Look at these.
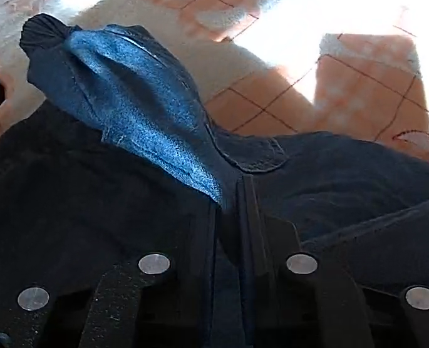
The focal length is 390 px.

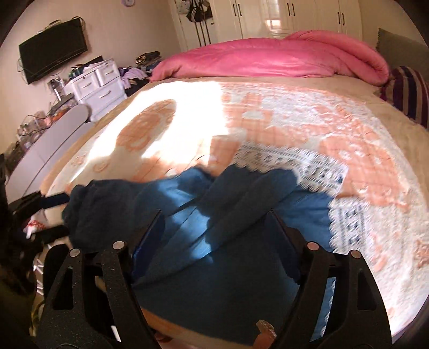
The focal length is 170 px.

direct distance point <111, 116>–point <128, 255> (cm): 79.6
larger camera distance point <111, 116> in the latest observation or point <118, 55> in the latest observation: point <118, 55> in the latest observation
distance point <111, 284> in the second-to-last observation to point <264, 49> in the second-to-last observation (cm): 27.9
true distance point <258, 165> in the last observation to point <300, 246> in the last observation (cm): 21.4
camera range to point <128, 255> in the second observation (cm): 6.4
